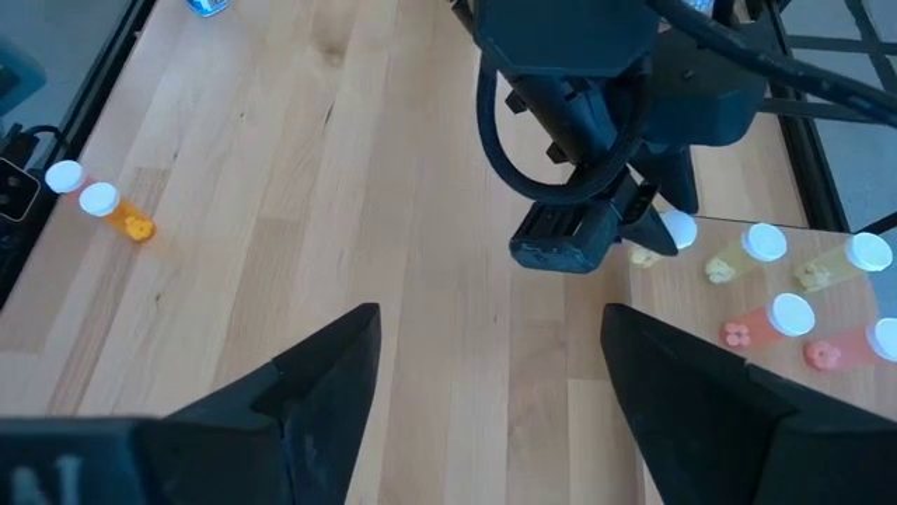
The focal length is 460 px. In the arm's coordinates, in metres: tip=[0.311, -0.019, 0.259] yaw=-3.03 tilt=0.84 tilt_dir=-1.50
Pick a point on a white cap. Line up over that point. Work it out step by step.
White cap: at (789, 310)
Where the gripper would land: (445, 435)
Offset right in the image: about 0.215 m
Offset up in the image: about 0.063 m
Image right, in the arm's axes = (cos(yaw), sin(yaw)) = (cos(-3.03), sin(-3.03)) = (-0.994, -0.111)
Image up, in the arm's axes = (-sin(yaw), cos(yaw)) = (0.111, -0.994)
Move = offset right * image right + offset up * image up = 0.215 * (-0.994, -0.111) + 0.063 * (0.111, -0.994) = (-0.207, -0.086) m
Goal = tip + move = (0.311, -0.019) + (-0.207, -0.086) = (0.104, -0.105) m
Distance to move = sqrt((-0.207)^2 + (-0.086)^2) = 0.224 m
Already lined up (within 0.02 m)? 0.224 >= 0.02, so no
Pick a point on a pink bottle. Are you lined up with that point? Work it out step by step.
Pink bottle: at (864, 345)
Where the gripper would land: (445, 435)
Offset right in the image: about 0.271 m
Offset up in the image: about 0.046 m
Image right, in the arm's axes = (cos(yaw), sin(yaw)) = (cos(-3.03), sin(-3.03)) = (-0.994, -0.111)
Image up, in the arm's axes = (-sin(yaw), cos(yaw)) = (0.111, -0.994)
Move = offset right * image right + offset up * image up = 0.271 * (-0.994, -0.111) + 0.046 * (0.111, -0.994) = (-0.264, -0.076) m
Goal = tip + move = (0.311, -0.019) + (-0.264, -0.076) = (0.047, -0.095) m
Distance to move = sqrt((-0.264)^2 + (-0.076)^2) = 0.275 m
Lined up (within 0.02 m)? 0.275 >= 0.02, so no
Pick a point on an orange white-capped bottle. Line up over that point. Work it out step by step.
Orange white-capped bottle: at (101, 201)
Where the gripper would land: (445, 435)
Offset right in the image: about -0.272 m
Offset up in the image: about 0.162 m
Image right, in the arm's axes = (cos(yaw), sin(yaw)) = (cos(-3.03), sin(-3.03)) = (-0.994, -0.111)
Image up, in the arm's axes = (-sin(yaw), cos(yaw)) = (0.111, -0.994)
Move = offset right * image right + offset up * image up = -0.272 * (-0.994, -0.111) + 0.162 * (0.111, -0.994) = (0.288, -0.131) m
Goal = tip + move = (0.311, -0.019) + (0.288, -0.131) = (0.599, -0.150) m
Distance to move = sqrt(0.288^2 + (-0.131)^2) = 0.316 m
Already lined up (within 0.02 m)? 0.316 >= 0.02, so no
